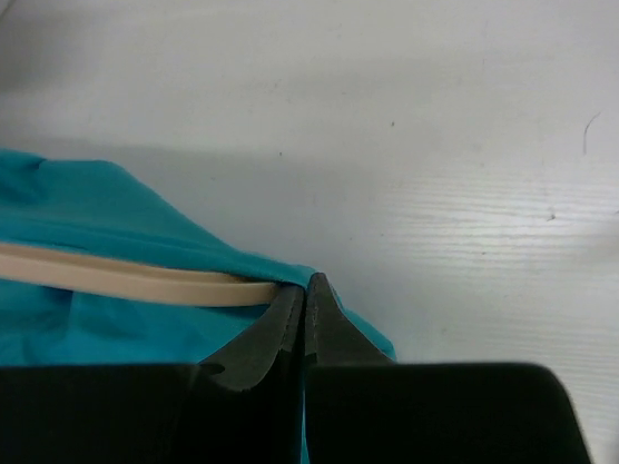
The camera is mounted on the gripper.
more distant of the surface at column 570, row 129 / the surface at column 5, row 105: surface at column 5, row 105
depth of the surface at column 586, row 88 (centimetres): 27.6
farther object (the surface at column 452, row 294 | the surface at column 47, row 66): surface at column 47, row 66
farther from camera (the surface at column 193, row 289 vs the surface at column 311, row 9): surface at column 311, row 9
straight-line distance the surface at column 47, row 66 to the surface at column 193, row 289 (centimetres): 39.3
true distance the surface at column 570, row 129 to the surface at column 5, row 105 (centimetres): 49.8
